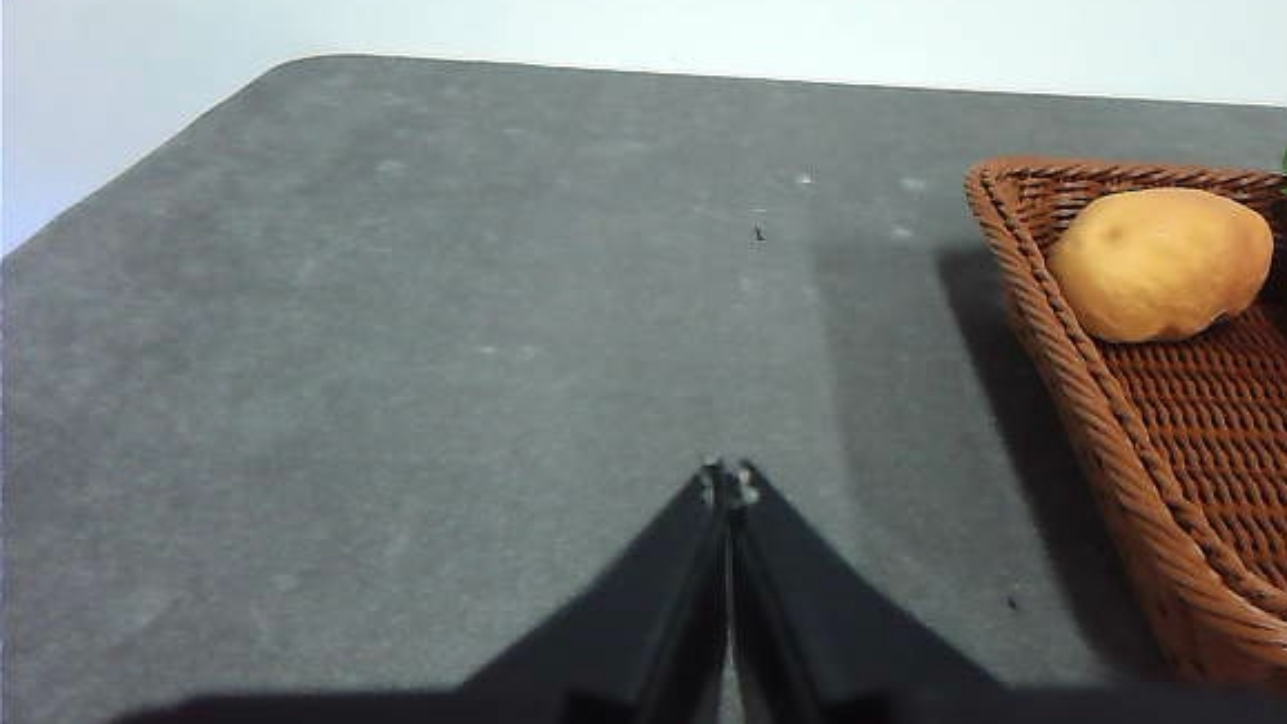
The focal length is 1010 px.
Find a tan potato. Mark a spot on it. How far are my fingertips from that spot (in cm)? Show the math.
Where the fingertips would meet: pixel (728, 495), depth: about 13.3 cm
Tan potato: pixel (1150, 266), depth: about 39.8 cm
Forward = object depth - fingertip depth = 39.8 - 13.3 = 26.5 cm
Right of the fingertips: about 16.5 cm
Down from the fingertips: about -3.7 cm
Total distance = sqrt(forward^2 + right^2 + down^2) = sqrt(26.5^2 + 16.5^2 + (-3.7)^2) = 31.4 cm
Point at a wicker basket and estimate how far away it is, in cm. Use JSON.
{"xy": [1270, 540], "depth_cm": 32.3}
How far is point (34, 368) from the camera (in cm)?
38.3
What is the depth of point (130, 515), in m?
0.32
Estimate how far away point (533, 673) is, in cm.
8.0
